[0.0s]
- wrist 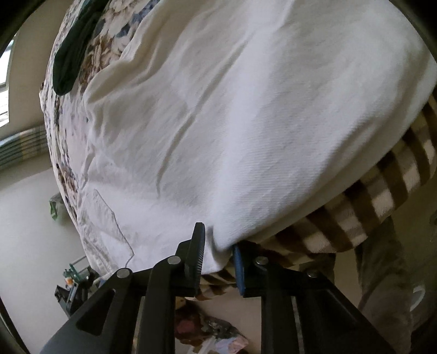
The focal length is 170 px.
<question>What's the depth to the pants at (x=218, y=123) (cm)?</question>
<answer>~11.8 cm</answer>
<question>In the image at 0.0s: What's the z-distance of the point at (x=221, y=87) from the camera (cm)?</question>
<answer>~11.1 cm</answer>
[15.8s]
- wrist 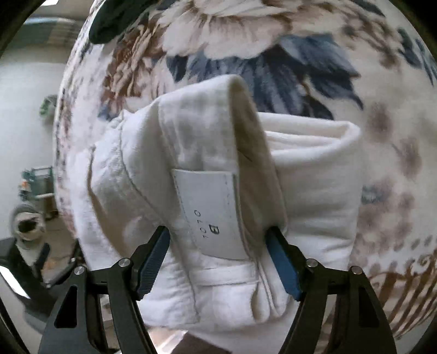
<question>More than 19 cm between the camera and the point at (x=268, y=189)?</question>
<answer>no</answer>
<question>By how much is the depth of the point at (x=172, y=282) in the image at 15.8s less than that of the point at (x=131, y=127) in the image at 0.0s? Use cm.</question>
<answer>4.4 cm</answer>
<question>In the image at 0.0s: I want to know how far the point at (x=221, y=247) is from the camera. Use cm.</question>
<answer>~11.1 cm</answer>
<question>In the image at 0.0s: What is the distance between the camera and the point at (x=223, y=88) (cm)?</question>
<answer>~11.1 cm</answer>
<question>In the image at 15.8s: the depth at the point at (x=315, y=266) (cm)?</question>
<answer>~6.6 cm</answer>
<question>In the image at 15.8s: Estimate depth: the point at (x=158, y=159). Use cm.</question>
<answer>~10.3 cm</answer>
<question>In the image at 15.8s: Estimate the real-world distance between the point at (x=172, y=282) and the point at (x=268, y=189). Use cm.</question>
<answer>~10.4 cm</answer>
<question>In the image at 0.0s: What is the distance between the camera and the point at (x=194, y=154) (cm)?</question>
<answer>~13.6 cm</answer>
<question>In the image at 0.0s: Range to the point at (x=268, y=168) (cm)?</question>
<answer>~8.6 cm</answer>
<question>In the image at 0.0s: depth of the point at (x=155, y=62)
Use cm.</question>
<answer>~13.4 cm</answer>
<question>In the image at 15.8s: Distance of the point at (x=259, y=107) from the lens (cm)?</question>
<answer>~12.6 cm</answer>
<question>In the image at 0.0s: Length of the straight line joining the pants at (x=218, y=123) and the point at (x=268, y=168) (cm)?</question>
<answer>~5.5 cm</answer>
